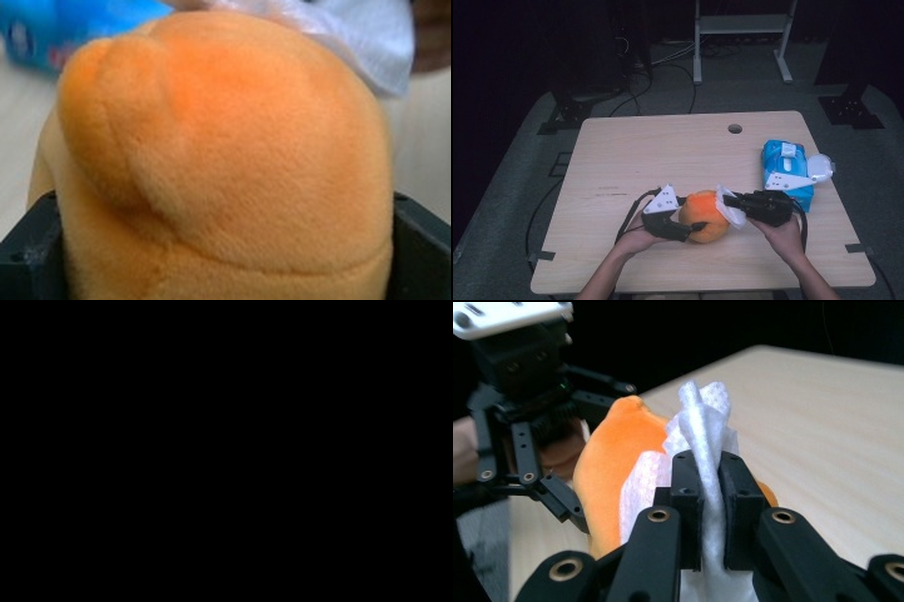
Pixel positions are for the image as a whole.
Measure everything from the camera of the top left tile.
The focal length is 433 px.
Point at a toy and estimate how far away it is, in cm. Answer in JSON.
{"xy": [219, 213], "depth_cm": 6.4}
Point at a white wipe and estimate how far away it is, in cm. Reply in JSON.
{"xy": [358, 12], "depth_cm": 13.4}
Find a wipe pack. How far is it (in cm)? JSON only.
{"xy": [58, 8], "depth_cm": 32.5}
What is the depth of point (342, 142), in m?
0.069
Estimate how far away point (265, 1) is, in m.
0.115
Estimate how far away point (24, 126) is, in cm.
32.1
